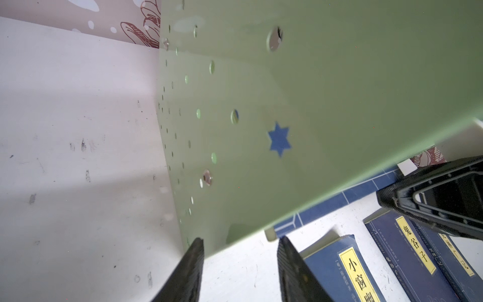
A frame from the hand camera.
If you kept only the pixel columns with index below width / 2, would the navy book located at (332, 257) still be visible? No.
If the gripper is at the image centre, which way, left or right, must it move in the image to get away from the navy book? Left.
